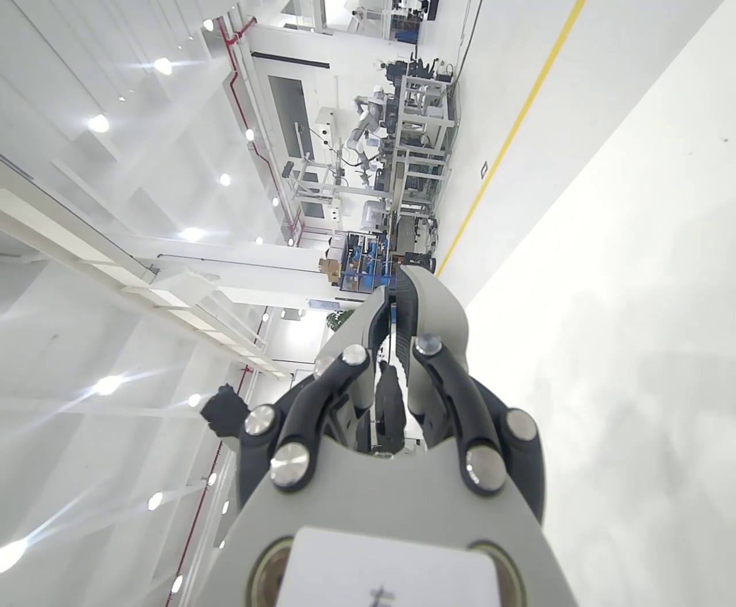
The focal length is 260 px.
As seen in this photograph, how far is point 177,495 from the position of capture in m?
6.65

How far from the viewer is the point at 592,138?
46.33 inches

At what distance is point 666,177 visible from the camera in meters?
0.22

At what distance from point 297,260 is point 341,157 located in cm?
286.7

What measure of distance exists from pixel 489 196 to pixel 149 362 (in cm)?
847.0

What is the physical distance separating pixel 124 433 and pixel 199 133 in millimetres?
7637

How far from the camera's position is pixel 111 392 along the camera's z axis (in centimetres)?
549.9

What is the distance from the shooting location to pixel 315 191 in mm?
4812

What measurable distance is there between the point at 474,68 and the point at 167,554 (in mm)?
11784

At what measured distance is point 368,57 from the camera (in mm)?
7573

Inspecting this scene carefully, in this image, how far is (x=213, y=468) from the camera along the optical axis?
7.64 m

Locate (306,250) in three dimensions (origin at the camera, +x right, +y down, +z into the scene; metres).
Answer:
(-2.125, -0.854, 6.463)

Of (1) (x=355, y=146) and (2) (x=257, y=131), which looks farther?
(2) (x=257, y=131)

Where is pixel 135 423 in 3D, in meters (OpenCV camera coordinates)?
(-5.890, 3.215, 5.917)

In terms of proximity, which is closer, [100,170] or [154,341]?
[100,170]

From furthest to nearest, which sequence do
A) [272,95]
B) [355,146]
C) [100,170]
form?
[272,95] > [100,170] > [355,146]

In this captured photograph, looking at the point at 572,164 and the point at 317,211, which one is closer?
the point at 572,164

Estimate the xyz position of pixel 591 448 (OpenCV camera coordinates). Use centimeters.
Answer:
(20.0, 16.2, 25.4)

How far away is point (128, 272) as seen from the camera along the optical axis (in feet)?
17.00

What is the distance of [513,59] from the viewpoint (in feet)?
6.67

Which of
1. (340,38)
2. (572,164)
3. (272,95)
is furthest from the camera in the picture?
(272,95)

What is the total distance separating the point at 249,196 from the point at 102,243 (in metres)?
4.60

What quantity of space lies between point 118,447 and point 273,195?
776.3cm
